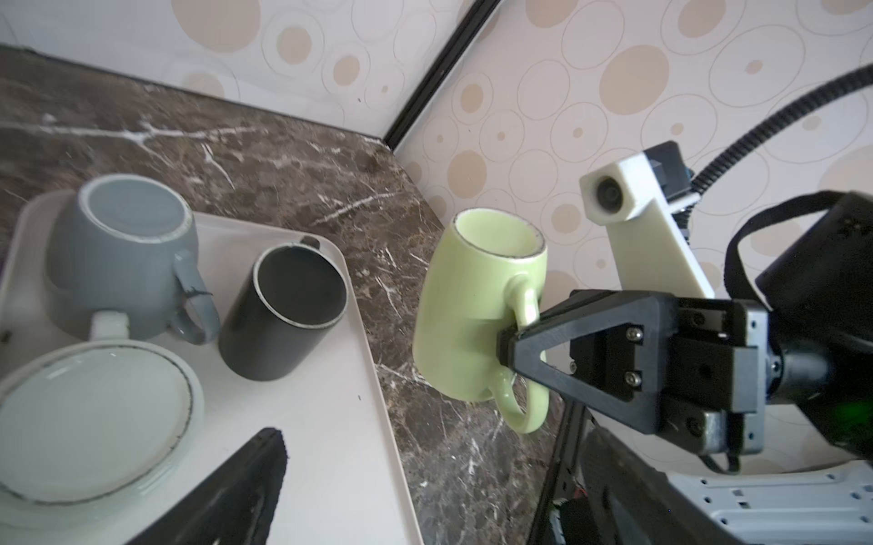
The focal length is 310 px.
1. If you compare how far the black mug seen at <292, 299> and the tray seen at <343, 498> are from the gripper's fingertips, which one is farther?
tray
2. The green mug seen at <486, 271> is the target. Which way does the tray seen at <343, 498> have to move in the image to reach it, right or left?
right
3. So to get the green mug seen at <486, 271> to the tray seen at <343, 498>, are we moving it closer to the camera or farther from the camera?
farther
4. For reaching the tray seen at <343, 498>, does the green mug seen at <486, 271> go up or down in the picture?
down
